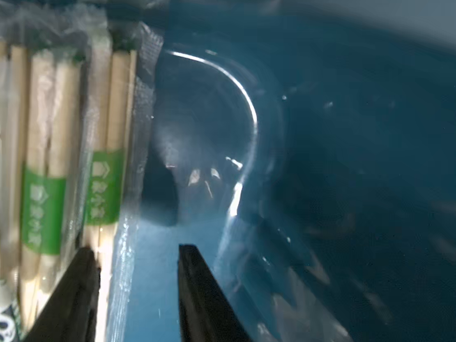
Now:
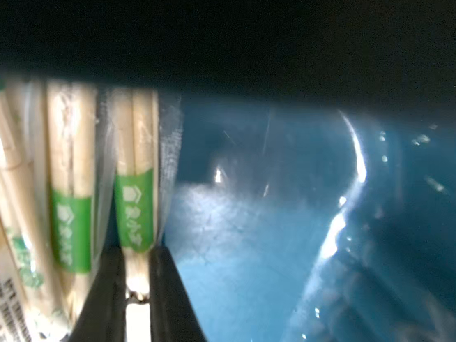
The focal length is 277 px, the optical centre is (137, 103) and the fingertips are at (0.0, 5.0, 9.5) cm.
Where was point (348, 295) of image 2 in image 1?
[250, 245]
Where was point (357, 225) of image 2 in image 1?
[254, 183]
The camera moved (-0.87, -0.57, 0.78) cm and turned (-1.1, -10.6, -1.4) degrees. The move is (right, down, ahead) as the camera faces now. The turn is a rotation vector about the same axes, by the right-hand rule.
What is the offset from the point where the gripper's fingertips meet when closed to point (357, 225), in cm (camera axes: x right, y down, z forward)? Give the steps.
Match in image 1: (254, 183)
Lens distortion: small
Corrected for the turn = (254, 183) rotated by (1.1, 10.6, 1.4) degrees = (317, 189)
Shift in x = 317 - 357 = -40 px
Pixels from centre = 317 - 137 = 180 px
Depth = (focal length · move right - pixels from centre · move ahead) / shift = (277 · (-0.87) - 180 · 0.78) / (-40) = (-240.99 - 140.4) / (-40) = -381.39 / (-40) = 9.5 cm
Right of the camera ≈ 7.6 cm
Down from the camera ≈ 3.9 cm
Offset = (right, down, depth) - fingertips = (7.6, 3.9, 9.5) - (0.0, 5.0, 9.5) = (7.6, -1.1, 0.0) cm
Between the fingers? no
